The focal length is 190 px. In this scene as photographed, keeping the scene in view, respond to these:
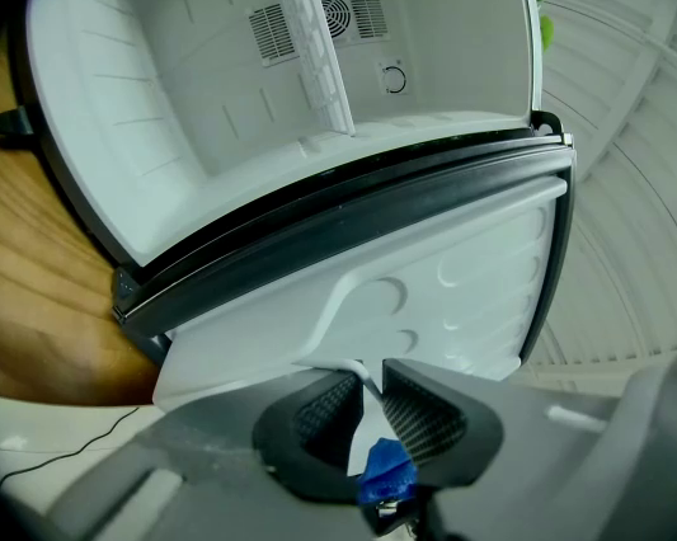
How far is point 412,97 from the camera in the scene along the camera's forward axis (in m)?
0.245

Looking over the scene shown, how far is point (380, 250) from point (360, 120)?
23.1 cm

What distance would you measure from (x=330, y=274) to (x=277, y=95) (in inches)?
11.97

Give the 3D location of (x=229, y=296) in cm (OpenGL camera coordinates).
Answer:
(-7.0, -1.7, -11.7)

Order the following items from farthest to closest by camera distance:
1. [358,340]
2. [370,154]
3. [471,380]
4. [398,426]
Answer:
[358,340] → [370,154] → [398,426] → [471,380]

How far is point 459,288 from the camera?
0.151m

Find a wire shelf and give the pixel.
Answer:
(316,47)

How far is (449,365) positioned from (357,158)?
255 mm

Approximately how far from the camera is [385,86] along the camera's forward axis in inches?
9.20

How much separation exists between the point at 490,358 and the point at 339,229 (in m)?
0.308

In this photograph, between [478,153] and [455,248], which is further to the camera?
[455,248]

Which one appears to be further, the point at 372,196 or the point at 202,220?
the point at 202,220

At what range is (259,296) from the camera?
11.8 centimetres

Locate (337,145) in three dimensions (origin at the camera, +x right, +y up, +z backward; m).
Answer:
(-0.003, 0.100, -0.137)

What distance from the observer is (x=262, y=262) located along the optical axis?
0.358 ft

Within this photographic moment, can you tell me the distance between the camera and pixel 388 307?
14.7 centimetres

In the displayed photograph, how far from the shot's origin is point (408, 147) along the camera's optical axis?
0.413ft

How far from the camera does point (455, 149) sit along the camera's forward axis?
9.7cm
